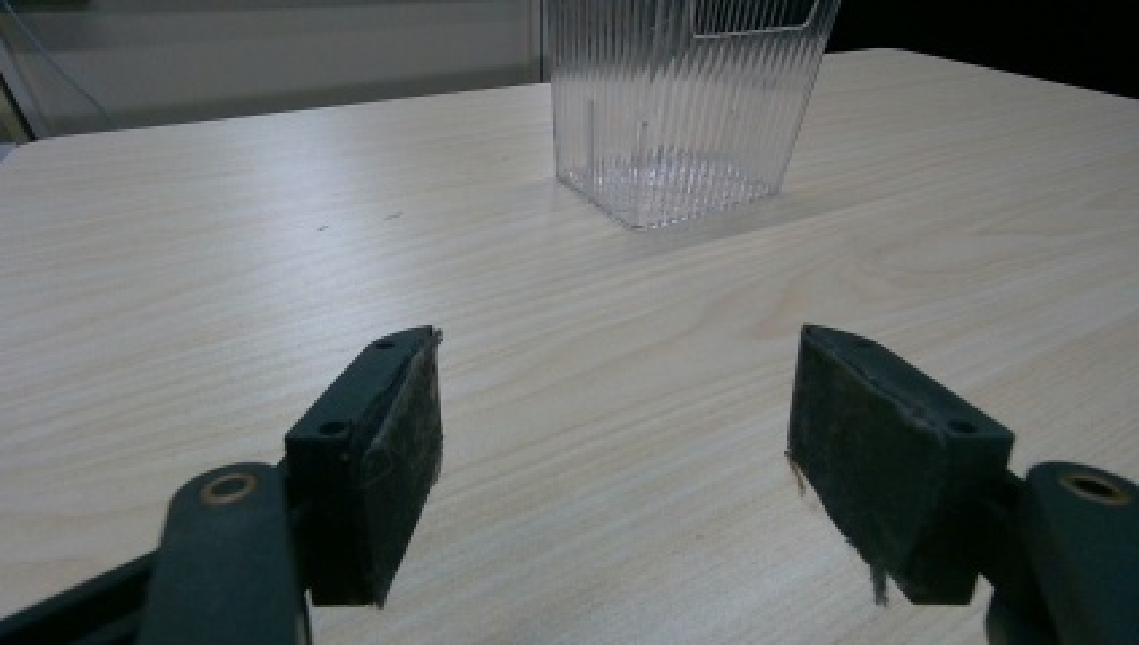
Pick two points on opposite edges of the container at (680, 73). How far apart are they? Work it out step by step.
True size: about 12.1 cm
Opposite edges: (554, 114), (801, 114)
Size in pixels = 801 - 554 = 247 px
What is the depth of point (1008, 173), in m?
0.35
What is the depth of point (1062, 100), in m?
0.49
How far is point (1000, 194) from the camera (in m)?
0.32
